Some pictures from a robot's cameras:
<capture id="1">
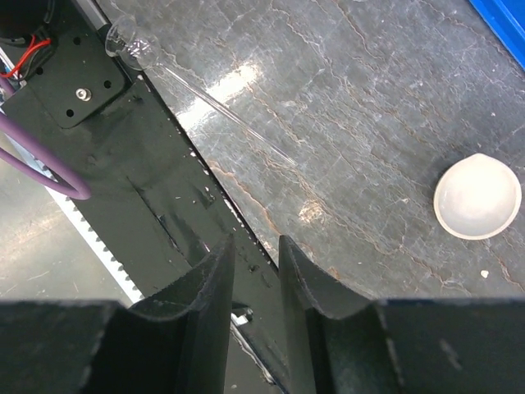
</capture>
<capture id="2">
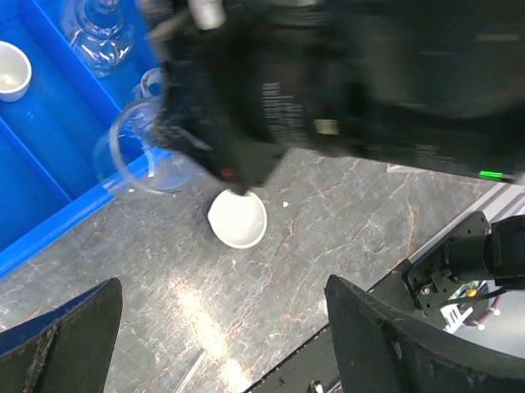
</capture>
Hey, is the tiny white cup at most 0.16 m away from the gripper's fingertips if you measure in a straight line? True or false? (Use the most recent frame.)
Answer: False.
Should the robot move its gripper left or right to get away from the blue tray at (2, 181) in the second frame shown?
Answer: right
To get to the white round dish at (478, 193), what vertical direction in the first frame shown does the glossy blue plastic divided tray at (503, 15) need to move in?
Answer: down
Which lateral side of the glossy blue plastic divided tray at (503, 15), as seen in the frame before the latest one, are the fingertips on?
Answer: left
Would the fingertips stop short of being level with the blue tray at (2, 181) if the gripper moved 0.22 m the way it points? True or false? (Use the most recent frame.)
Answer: False.
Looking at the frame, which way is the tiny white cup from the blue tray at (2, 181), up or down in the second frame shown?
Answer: up
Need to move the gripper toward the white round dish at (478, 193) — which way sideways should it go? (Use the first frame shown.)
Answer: right
